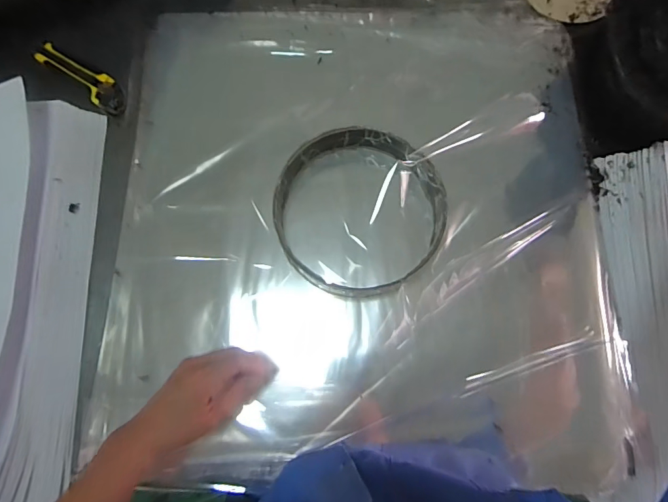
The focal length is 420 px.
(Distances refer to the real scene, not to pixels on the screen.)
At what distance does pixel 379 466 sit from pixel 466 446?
0.127m

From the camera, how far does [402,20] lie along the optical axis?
0.574m

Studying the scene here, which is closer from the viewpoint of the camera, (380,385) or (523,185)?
(380,385)

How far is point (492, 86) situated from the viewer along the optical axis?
534 mm

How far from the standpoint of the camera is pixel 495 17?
57.3 cm

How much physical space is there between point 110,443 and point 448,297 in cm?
34.8

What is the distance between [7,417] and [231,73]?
0.462 meters

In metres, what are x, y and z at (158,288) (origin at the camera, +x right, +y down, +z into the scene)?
(-0.195, 0.041, 0.470)

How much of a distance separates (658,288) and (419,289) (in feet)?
0.874

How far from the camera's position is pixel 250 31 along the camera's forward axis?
55.9cm

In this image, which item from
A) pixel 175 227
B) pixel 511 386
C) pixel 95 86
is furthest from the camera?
pixel 95 86

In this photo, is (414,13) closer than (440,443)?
No

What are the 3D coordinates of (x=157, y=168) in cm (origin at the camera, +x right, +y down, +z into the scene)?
(-21.3, -10.0, 50.5)

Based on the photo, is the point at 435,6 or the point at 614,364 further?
the point at 435,6

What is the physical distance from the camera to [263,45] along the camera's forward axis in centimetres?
54.6

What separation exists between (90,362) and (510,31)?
66.7 cm

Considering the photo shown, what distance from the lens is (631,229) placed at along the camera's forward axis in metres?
0.484

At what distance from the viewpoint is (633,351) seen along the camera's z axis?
45.2cm

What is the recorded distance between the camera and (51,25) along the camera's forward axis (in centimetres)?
56.7

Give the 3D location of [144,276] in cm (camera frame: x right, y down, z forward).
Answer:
(-21.3, 2.9, 47.3)

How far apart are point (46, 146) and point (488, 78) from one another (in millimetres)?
557

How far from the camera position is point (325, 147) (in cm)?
49.8

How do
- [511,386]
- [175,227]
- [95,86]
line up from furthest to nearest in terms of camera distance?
[95,86] → [175,227] → [511,386]
